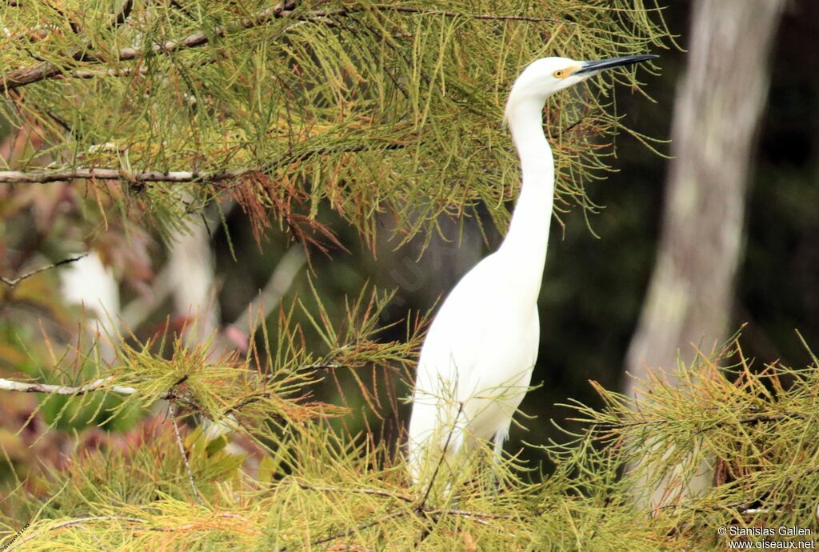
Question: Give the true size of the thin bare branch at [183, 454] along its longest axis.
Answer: That's around 0.11 m.

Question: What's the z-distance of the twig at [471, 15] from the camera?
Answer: 1.53 m from the camera.

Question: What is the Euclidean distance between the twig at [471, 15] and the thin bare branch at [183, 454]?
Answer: Straight line: 0.52 m.

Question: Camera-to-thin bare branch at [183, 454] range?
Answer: The depth is 1.66 m.

